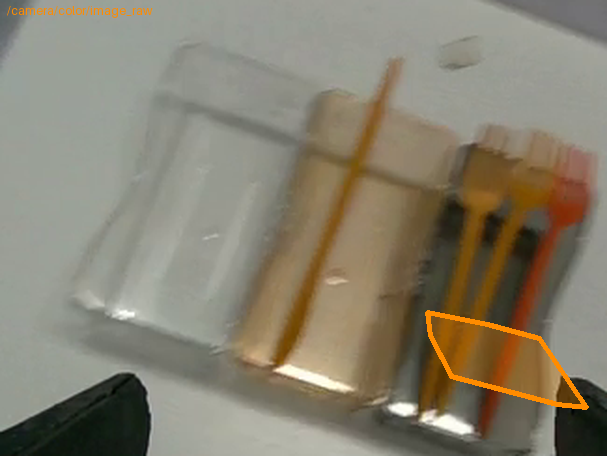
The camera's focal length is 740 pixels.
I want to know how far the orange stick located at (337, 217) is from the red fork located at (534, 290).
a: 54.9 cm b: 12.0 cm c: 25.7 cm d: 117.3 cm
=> b: 12.0 cm
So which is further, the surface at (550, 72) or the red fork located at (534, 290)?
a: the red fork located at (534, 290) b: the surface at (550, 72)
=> b: the surface at (550, 72)
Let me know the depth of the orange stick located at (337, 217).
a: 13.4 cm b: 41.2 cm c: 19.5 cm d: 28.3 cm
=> b: 41.2 cm
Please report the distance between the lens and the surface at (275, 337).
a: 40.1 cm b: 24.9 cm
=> a: 40.1 cm
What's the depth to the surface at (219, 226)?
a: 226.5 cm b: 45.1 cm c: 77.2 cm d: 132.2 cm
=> b: 45.1 cm
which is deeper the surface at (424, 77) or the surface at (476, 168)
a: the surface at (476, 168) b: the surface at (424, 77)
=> b: the surface at (424, 77)
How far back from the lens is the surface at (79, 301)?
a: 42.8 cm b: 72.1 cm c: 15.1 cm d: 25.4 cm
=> a: 42.8 cm
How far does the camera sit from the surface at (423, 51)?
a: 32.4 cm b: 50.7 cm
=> b: 50.7 cm
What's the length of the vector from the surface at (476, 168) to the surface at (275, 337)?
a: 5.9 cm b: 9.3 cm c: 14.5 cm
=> c: 14.5 cm
